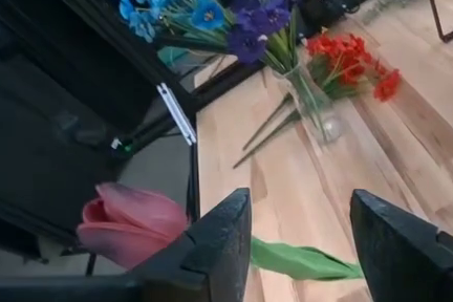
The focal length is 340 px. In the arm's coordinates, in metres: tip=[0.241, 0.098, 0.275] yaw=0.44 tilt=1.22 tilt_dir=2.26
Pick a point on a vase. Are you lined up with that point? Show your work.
Vase: pixel (322, 122)
Going straight down, the gripper lands: below the image
Gap right in the image ≈ -0.090 m
Gap up in the image ≈ 0.316 m
Image right, in the arm's axes = (cos(yaw), sin(yaw)) = (cos(0.44), sin(0.44)) = (0.905, 0.426)
Image up, in the arm's axes = (-sin(yaw), cos(yaw)) = (-0.426, 0.905)
Move = gap right × image right + gap up × image up = -0.090 × (0.905, 0.426) + 0.316 × (-0.426, 0.905) = (-0.216, 0.248) m
Target = tip + move = (0.241, 0.098) + (-0.216, 0.248) = (0.025, 0.346) m
Distance to move = √((-0.216)² + 0.248²) = 0.329 m
Lined up (within 0.02 m)? 0.329 ≥ 0.02, so no
